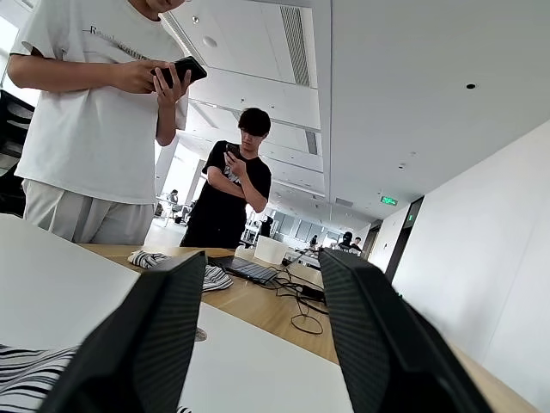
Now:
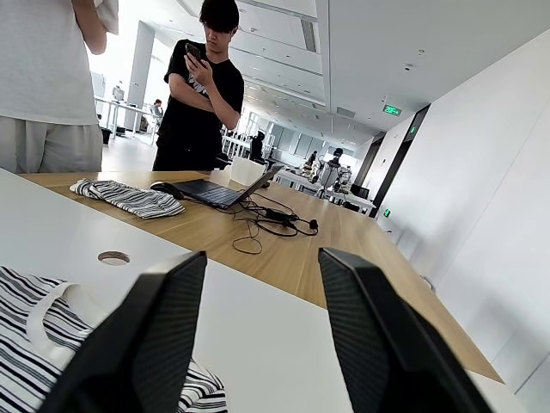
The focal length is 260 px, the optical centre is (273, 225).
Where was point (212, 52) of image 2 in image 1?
[246, 150]
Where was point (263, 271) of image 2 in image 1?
hidden
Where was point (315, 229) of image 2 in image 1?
hidden
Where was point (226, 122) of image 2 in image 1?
[255, 206]
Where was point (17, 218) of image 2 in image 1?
[84, 284]
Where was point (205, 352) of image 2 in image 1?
out of view
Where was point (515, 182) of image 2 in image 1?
[534, 264]
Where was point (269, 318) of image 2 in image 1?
out of view
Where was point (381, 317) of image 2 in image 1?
on the gripper
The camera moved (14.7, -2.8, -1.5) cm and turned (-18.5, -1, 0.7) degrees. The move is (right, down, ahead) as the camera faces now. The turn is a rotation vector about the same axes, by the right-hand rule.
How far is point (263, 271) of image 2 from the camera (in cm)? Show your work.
Same point in image 1: hidden, so can't triangulate
Depth by eye ≈ 54.4 cm
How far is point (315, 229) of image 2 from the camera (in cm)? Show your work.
Same point in image 1: hidden, so can't triangulate
Depth by eye ≈ 96.8 cm
